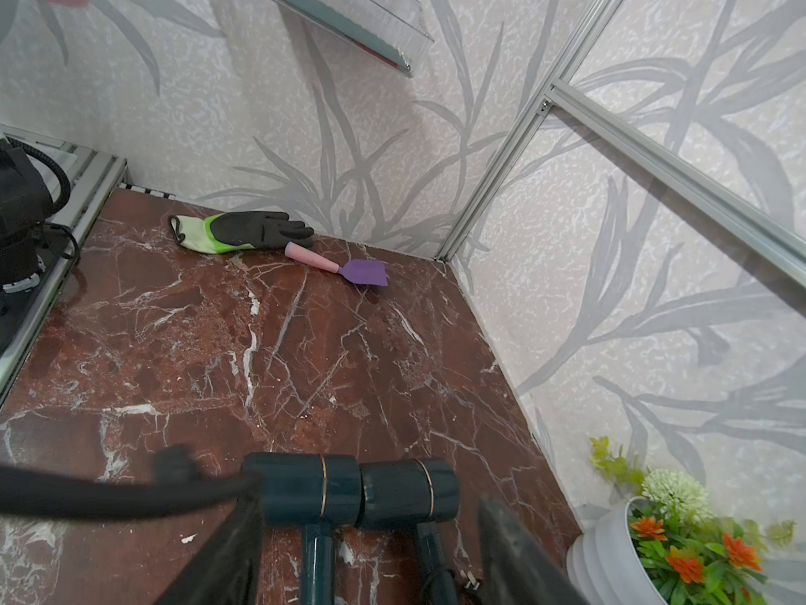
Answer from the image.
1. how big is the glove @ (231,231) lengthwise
0.235 m.
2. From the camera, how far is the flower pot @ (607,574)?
0.398 m.
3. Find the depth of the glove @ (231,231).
0.603 m.
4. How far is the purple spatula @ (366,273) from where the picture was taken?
0.682 m.
